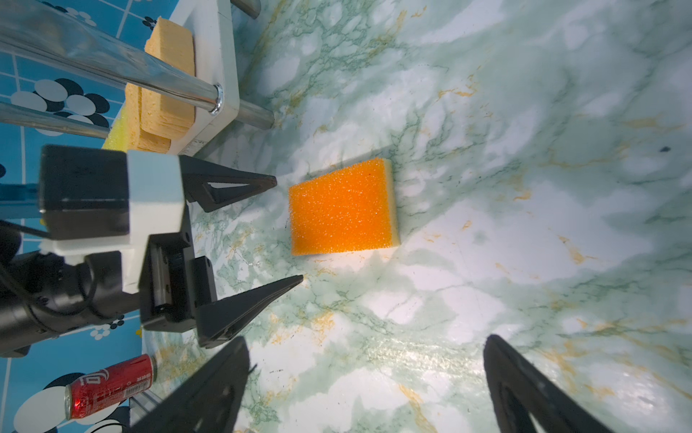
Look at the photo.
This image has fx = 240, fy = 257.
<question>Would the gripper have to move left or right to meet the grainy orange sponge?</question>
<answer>Left.</answer>
